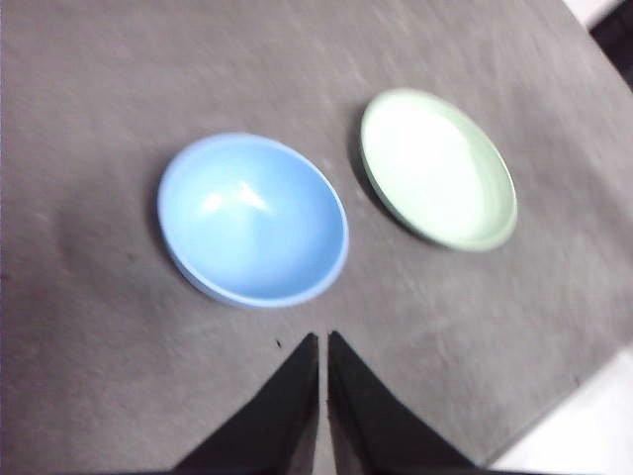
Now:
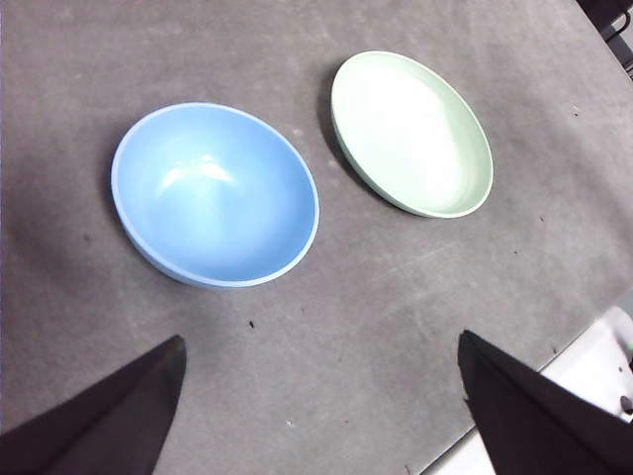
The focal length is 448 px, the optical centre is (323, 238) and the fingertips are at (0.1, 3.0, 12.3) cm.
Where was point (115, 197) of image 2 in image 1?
[162, 218]
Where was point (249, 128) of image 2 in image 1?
[286, 159]
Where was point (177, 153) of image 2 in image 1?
[218, 182]
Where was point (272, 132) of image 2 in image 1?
[307, 163]
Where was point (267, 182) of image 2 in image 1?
[300, 210]
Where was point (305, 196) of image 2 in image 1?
[335, 223]
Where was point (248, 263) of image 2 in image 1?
[279, 284]
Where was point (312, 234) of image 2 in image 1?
[339, 259]
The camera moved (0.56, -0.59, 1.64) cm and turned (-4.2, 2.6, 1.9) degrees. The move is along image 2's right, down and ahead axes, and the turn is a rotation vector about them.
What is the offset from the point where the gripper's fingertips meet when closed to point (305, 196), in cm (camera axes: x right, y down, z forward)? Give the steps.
Same point in image 1: (335, 223)
Lens distortion: small
Without the rotation = (335, 223) rotated by (4.2, -2.6, -1.9) degrees = (314, 190)
Disparity in x = 314 - 305 = 9 px, too small to triangulate
Estimated depth ≈ 34.2 cm
Right of the camera = (x - centre x) · depth / focal length = (305 - 323) · 34.2 / 448 = -1.4 cm
Down from the camera = (y - centre y) · depth / focal length = (196 - 238) · 34.2 / 448 = -3.2 cm
From the fingertips = (right, down, depth) - fingertips = (-1.4, -3.2, 34.2) - (0.1, 3.0, 12.3) = (-1.5, -6.2, 21.9) cm
Is that point where the fingertips would close? no
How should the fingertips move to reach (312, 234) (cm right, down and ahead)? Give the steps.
Same point in image 1: (339, 259)
Lens distortion: small
Without the rotation = (339, 259) rotated by (4.2, -2.6, -1.9) degrees = (319, 226)
Disparity in y = 226 - 234 = -8 px, too small to triangulate
Estimated depth ≈ 32.1 cm
Right of the camera = (x - centre x) · depth / focal length = (312 - 323) · 32.1 / 448 = -0.8 cm
Down from the camera = (y - centre y) · depth / focal length = (234 - 238) · 32.1 / 448 = -0.3 cm
From the fingertips = (right, down, depth) - fingertips = (-0.8, -0.3, 32.1) - (0.1, 3.0, 12.3) = (-0.9, -3.3, 19.8) cm
Is that point where the fingertips would close? no
